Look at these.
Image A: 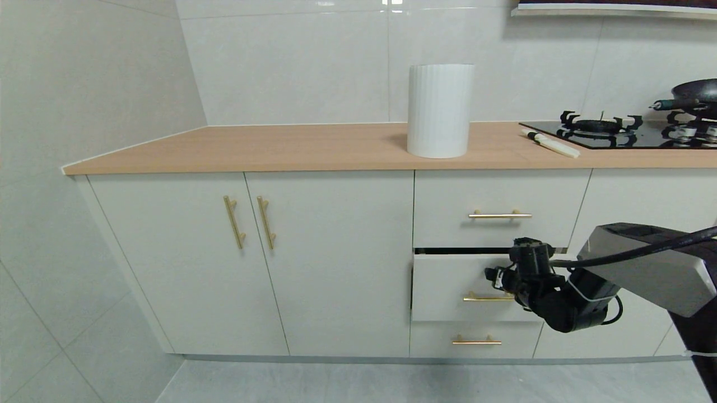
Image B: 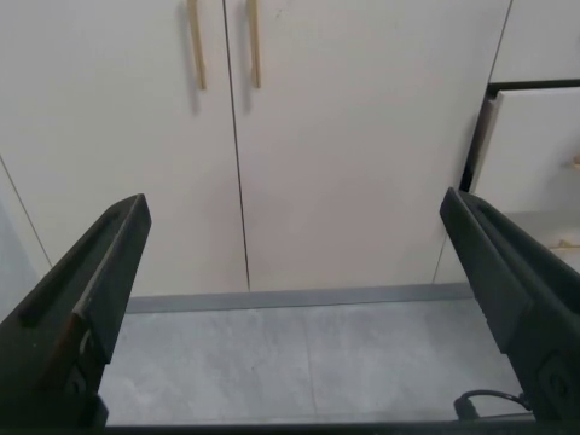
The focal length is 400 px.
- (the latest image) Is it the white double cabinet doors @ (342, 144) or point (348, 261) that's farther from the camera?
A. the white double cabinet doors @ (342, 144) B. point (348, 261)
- B
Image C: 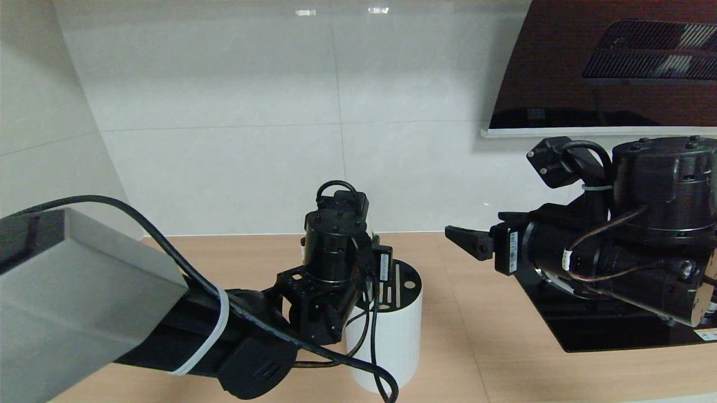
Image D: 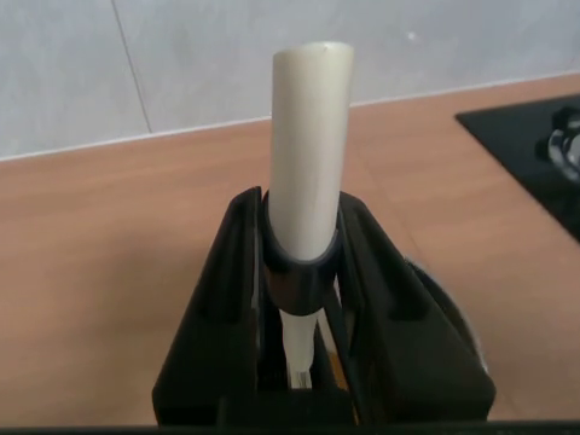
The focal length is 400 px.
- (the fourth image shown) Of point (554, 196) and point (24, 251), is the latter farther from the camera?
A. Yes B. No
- B
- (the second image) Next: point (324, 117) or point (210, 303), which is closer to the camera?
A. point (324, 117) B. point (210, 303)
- A
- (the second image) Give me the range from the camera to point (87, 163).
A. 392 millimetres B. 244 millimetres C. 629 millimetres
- C
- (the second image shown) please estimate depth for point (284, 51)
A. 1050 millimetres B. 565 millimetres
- B
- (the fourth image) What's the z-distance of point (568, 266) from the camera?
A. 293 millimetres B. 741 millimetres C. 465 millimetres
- C
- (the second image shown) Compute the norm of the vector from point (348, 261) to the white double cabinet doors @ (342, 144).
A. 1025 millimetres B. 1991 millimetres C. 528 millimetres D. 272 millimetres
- D
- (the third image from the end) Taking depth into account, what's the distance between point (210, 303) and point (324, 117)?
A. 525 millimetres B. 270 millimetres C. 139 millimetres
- A
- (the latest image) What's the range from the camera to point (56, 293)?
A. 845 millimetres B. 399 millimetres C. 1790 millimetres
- B
